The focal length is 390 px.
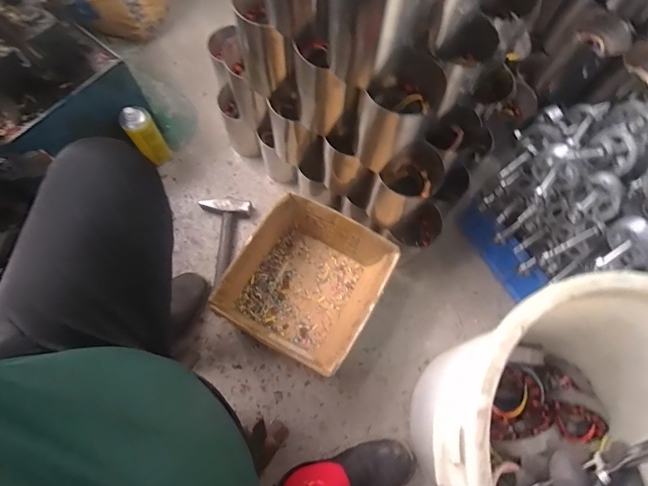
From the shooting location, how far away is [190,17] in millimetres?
1142

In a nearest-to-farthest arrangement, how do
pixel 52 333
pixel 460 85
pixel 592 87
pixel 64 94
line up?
1. pixel 52 333
2. pixel 460 85
3. pixel 64 94
4. pixel 592 87

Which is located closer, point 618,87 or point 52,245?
point 52,245

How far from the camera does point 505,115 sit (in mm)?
1026

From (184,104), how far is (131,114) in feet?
0.760

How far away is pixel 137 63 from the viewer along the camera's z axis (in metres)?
1.099

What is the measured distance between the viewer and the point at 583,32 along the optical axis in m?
0.855

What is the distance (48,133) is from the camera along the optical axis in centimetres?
78.6

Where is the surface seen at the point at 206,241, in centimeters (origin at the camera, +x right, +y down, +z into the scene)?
(-28.1, -0.4, 95.1)

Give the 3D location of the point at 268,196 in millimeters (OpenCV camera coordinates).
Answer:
(-145, -122, 1034)

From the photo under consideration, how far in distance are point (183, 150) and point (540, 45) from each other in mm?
1003

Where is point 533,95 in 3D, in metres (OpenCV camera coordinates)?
(0.535, -0.374, 0.985)

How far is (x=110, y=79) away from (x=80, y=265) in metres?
0.510

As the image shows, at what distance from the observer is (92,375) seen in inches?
14.24

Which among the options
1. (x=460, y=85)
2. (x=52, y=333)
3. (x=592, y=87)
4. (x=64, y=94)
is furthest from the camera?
(x=592, y=87)

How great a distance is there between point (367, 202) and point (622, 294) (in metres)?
0.461

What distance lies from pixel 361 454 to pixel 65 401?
605 mm

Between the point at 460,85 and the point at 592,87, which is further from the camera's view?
the point at 592,87

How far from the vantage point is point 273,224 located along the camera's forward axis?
2.854ft

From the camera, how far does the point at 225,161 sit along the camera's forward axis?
40.61 inches

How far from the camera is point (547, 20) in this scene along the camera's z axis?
99.1cm

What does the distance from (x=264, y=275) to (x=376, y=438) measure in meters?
0.427

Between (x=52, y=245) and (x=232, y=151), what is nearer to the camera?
(x=52, y=245)
